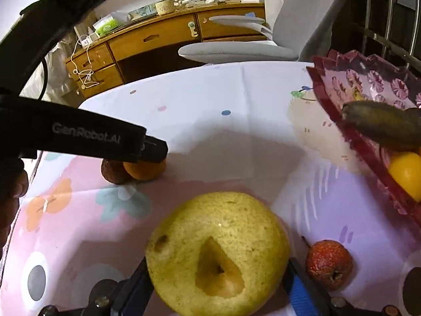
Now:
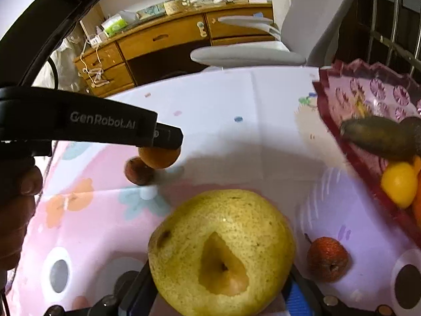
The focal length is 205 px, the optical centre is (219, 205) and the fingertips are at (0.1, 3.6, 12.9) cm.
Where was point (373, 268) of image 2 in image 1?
[380, 273]
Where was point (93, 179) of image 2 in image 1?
[72, 179]
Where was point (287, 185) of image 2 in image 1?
[280, 182]
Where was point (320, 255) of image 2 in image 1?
[321, 262]
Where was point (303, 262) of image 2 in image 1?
[301, 266]
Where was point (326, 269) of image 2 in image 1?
[329, 277]
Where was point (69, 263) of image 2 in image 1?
[46, 269]
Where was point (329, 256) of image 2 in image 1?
[332, 263]
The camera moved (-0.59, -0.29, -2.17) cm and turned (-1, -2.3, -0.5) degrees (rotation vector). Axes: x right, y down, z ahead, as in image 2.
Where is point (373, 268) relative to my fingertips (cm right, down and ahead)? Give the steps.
In image 1: (380, 273)
Lens distortion: too large to triangulate
Estimated depth ≈ 12.7 cm
Right of the camera ≈ 12.7 cm
Down from the camera ≈ 5.2 cm
Offset = (right, down, depth) - fingertips = (12.7, 5.2, 12.7) - (0.1, 3.6, 12.9) = (12.6, 1.6, -0.2) cm
Between the fingers? no
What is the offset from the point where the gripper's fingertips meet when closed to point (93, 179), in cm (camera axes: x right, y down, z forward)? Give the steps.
In image 1: (72, 179)
Lens distortion: too large to triangulate
Estimated depth ≈ 23.5 cm
Right of the camera ≈ -16.8 cm
Down from the camera ≈ -3.4 cm
Offset = (right, down, depth) - fingertips = (-16.8, -3.4, 23.5) - (0.1, 3.6, 12.9) = (-16.9, -7.0, 10.6) cm
Between the fingers? no
